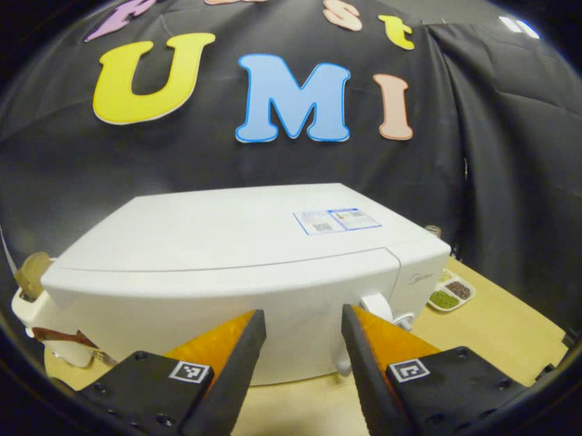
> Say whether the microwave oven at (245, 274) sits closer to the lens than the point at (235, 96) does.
yes
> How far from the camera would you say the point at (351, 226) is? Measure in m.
0.246 m
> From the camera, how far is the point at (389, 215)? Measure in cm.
28.4 cm
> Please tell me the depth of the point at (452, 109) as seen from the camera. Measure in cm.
72.2 cm
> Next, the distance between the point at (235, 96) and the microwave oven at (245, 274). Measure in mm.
554 mm
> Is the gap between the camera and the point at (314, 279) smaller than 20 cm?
yes
